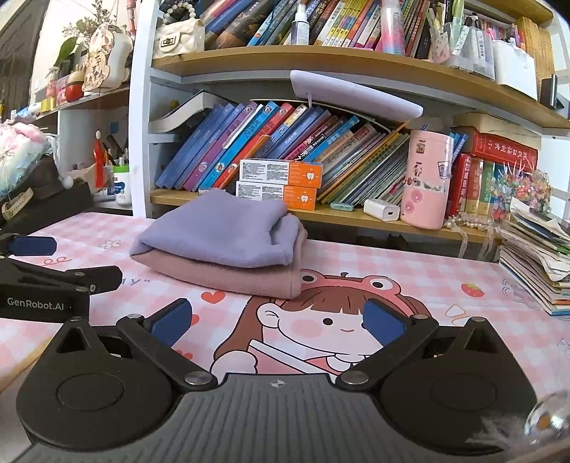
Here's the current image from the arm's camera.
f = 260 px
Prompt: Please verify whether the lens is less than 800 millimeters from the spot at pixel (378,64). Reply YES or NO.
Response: YES

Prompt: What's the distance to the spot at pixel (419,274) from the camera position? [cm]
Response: 33.3 centimeters

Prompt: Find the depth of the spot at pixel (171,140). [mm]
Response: 549 millimeters

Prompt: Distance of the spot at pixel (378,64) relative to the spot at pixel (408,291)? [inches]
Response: 14.6 inches

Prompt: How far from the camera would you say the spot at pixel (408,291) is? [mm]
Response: 289 millimeters

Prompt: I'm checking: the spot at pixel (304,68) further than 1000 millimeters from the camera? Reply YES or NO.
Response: NO

